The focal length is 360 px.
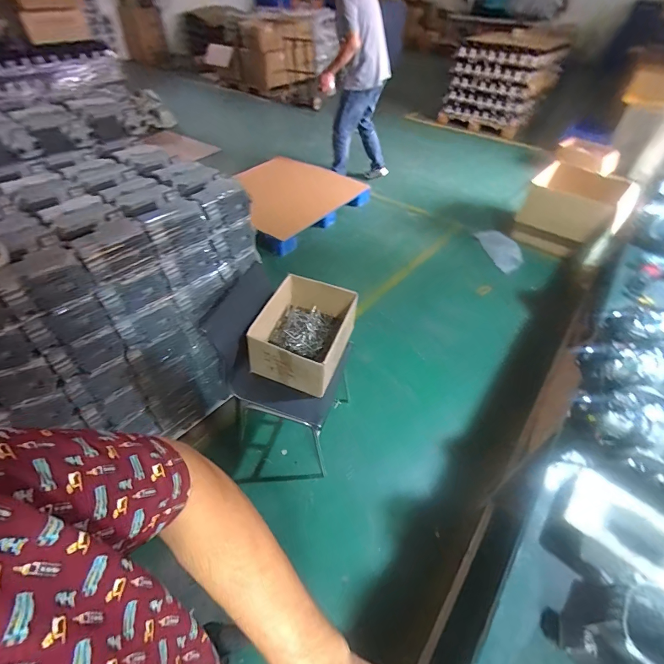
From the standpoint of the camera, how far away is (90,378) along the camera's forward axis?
1.097 meters

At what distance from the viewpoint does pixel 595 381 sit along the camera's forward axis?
95.7cm

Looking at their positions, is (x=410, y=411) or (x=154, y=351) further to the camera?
(x=410, y=411)

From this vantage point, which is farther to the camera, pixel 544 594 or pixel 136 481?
pixel 544 594

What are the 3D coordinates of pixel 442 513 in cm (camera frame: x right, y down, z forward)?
(43.6, 71.5, 140.3)

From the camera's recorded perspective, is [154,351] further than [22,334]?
Yes

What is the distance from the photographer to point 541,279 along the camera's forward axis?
7.905ft

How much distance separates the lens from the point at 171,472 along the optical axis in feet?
1.057

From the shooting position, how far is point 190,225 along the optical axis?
111.9 centimetres

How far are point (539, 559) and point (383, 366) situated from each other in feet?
3.986

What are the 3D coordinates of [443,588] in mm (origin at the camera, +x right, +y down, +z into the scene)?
(372, 859, 1191)

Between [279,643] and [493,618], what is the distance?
0.575 meters

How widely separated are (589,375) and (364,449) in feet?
3.316

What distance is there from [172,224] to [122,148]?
0.646 metres

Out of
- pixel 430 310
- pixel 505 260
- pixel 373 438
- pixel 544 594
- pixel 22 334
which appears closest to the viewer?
pixel 544 594

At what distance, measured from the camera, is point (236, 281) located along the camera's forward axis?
1.322 metres

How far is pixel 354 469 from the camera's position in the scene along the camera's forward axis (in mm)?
1610

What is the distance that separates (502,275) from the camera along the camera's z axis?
2456 millimetres

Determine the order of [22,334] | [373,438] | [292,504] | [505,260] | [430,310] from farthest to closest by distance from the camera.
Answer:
[505,260]
[430,310]
[373,438]
[292,504]
[22,334]

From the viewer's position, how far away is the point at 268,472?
1524mm

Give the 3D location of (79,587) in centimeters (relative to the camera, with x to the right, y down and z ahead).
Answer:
(-14.5, 14.7, 20.5)

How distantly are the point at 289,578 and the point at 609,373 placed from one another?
999mm

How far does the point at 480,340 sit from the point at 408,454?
0.938 metres
